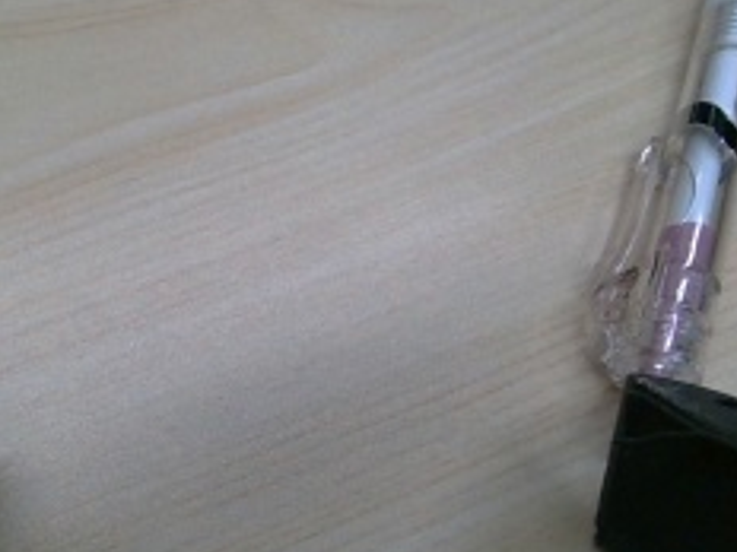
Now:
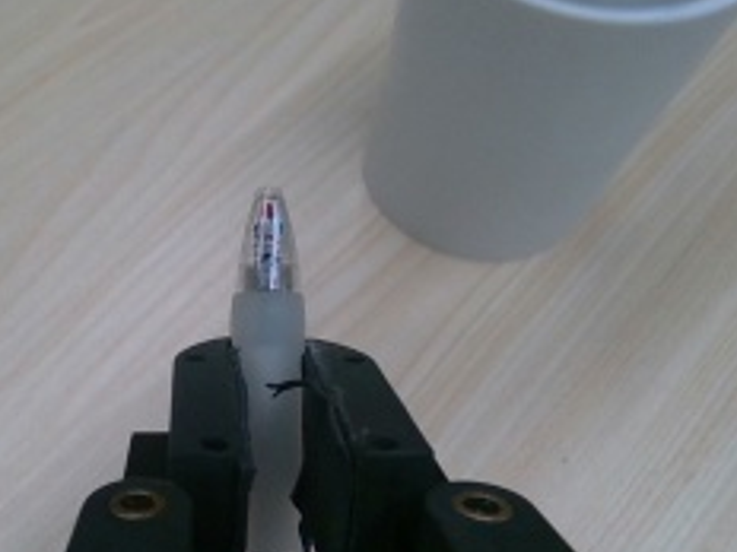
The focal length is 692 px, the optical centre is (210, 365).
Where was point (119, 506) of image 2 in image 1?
on the gripper
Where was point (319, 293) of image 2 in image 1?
out of view
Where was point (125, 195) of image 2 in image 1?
out of view
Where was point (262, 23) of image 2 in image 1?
out of view
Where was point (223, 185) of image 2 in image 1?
out of view
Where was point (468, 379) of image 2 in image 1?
out of view
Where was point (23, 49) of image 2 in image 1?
out of view
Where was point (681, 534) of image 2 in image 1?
out of view
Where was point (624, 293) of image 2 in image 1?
out of view
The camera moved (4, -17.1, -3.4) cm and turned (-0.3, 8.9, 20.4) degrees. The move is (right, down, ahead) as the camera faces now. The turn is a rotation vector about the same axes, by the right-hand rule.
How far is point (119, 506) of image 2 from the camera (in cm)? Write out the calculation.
Match in image 1: it moves with the camera, so can't triangulate
Depth by eye ≈ 7.1 cm
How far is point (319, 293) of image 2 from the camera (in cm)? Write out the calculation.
Match in image 1: out of view, so can't triangulate
Depth by eye ≈ 23.5 cm
